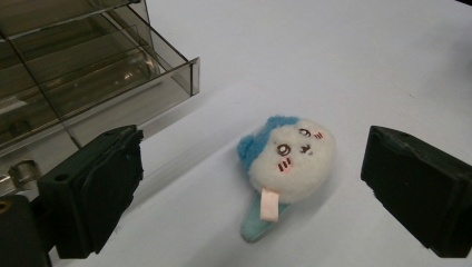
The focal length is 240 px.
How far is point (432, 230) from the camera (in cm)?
6.7
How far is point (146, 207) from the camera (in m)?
0.150
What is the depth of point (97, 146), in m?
0.075
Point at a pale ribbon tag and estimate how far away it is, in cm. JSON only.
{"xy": [269, 196], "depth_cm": 14.0}
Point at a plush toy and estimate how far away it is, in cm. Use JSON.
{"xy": [285, 154], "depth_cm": 14.5}
